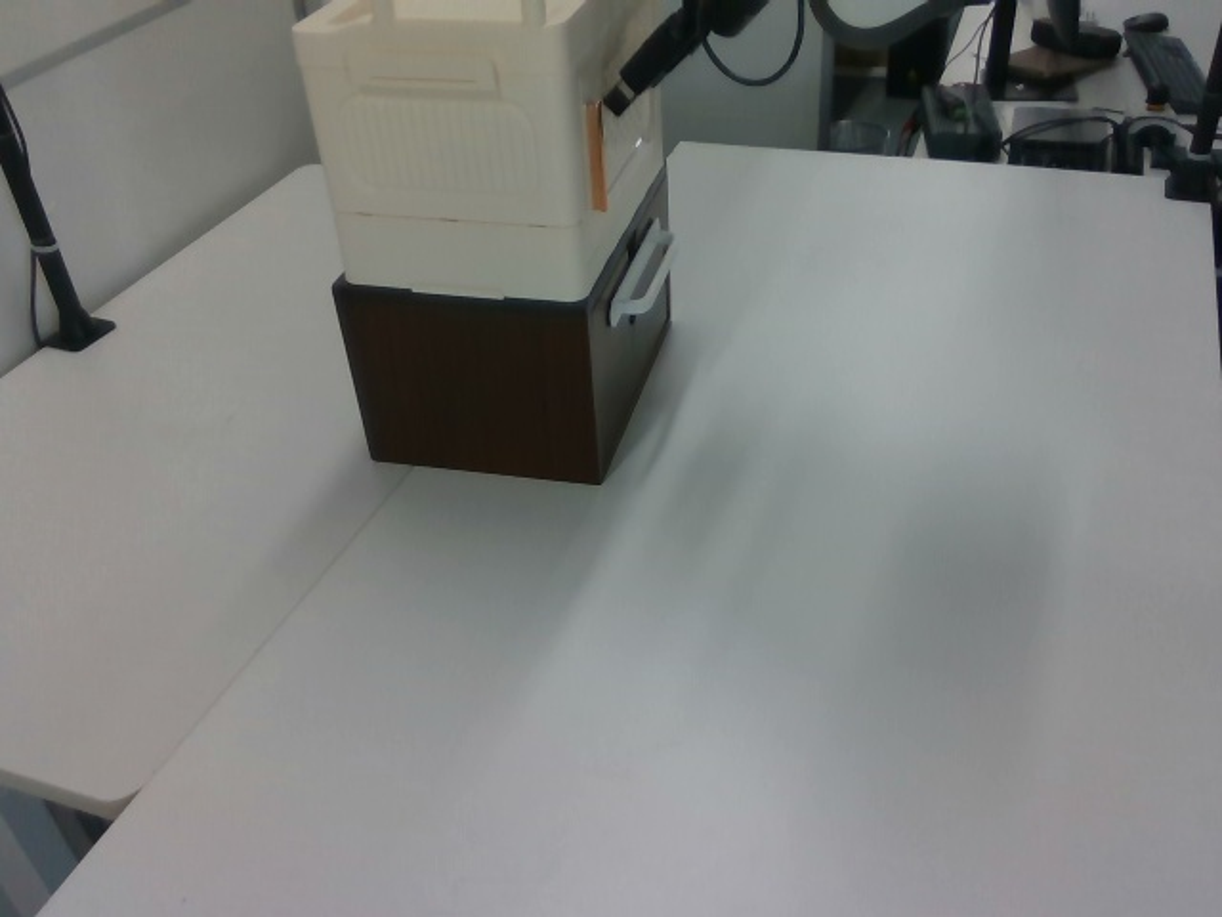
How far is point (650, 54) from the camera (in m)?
1.01
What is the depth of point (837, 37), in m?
0.90
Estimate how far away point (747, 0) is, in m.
0.99
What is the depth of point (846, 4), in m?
0.86
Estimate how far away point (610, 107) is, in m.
1.07
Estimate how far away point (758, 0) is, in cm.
100.2
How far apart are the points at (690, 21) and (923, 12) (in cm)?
23.1
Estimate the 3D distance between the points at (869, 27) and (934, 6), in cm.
4.8
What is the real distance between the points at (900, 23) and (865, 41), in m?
0.03
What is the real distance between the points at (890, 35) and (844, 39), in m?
0.04
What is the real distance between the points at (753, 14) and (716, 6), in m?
0.04
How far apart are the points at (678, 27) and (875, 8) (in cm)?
22.0
